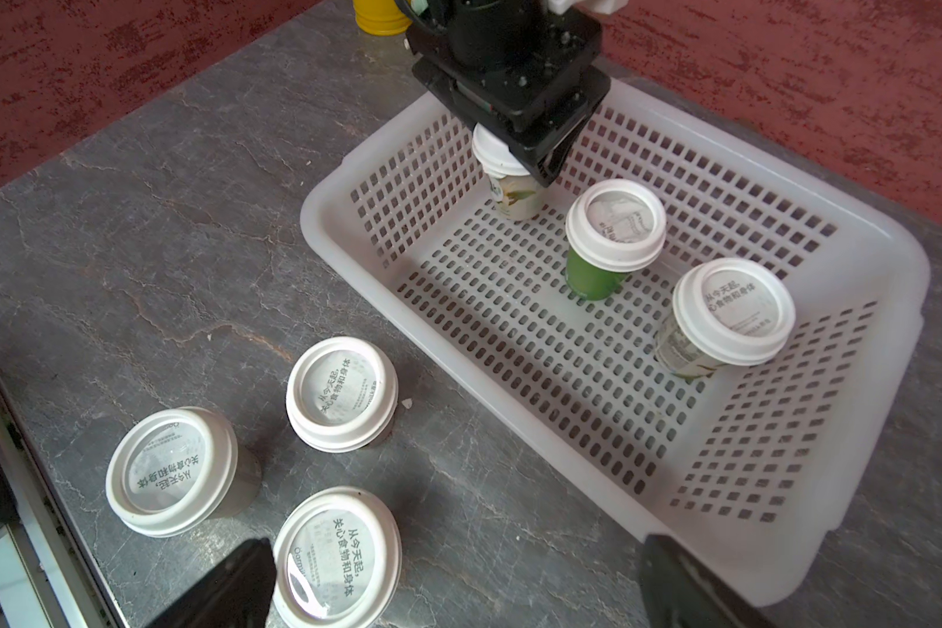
left or right of the jaws: the white perforated basket at <727, 463> -> Right
left or right of the jaws: the yogurt cup at <731, 319> -> Right
How much does the wrist need to advance for the fingertips to be even with the yogurt cup at <731, 319>? -> 185 mm
After a 70 mm push forward along its pointing axis, is the end effector still shy of the white perforated basket at <727, 463>? -> Yes
